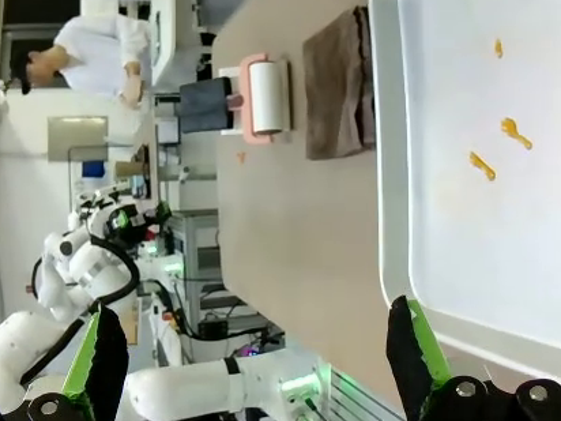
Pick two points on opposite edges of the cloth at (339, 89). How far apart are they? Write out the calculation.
True size: about 16.7 cm
Endpoints: (337, 19), (341, 157)
Size in the image = sqrt((341 - 337)^2 + (157 - 19)^2) = 138 px
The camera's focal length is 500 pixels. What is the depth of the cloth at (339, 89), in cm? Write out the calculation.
Depth = focal length * true size / size in the image = 500 * 16.7 / 138 = 60.5 cm
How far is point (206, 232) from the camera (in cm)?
275.7
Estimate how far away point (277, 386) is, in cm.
93.8
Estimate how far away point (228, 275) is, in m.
1.131
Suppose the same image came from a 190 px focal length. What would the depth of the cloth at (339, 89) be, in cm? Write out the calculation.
Depth = focal length * true size / size in the image = 190 * 16.7 / 138 = 23.0 cm
